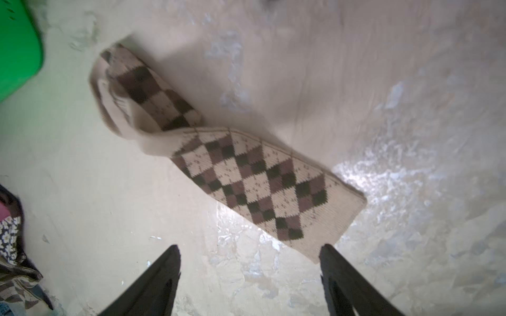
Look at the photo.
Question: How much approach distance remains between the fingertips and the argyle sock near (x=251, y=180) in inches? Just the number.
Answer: 2.9

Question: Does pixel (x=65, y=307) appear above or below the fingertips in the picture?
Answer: below

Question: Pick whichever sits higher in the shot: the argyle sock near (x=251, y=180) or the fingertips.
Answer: the argyle sock near (x=251, y=180)

